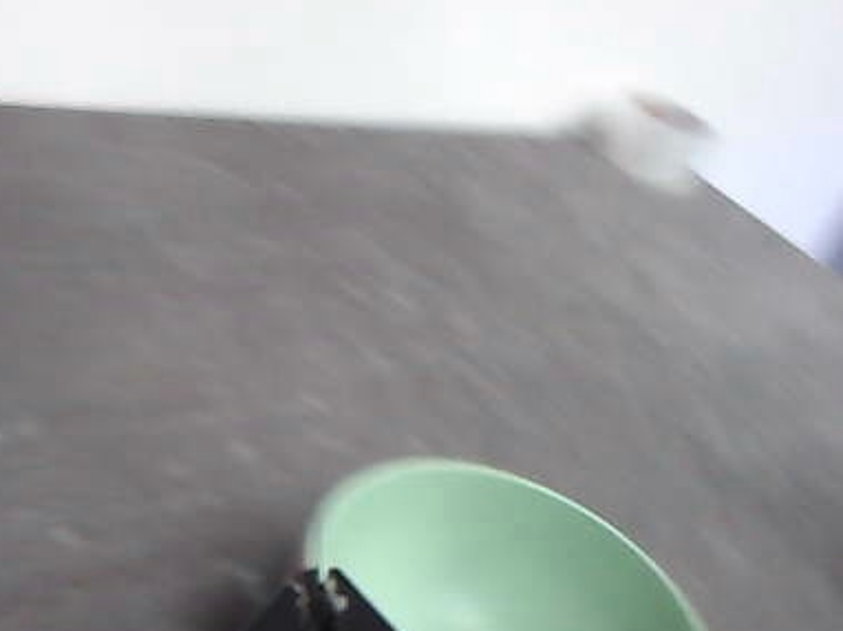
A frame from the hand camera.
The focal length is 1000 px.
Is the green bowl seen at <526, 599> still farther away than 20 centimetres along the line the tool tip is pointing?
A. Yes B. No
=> A.
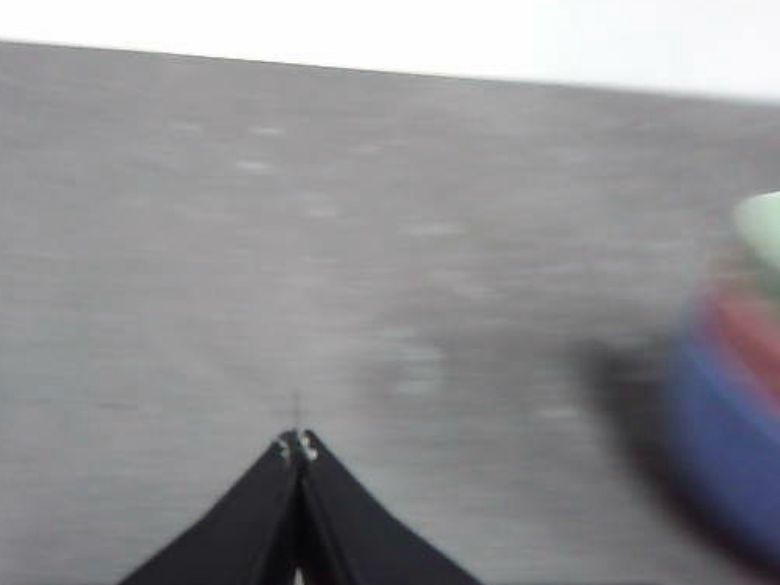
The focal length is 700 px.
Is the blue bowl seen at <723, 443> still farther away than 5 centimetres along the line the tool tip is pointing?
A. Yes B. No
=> A.
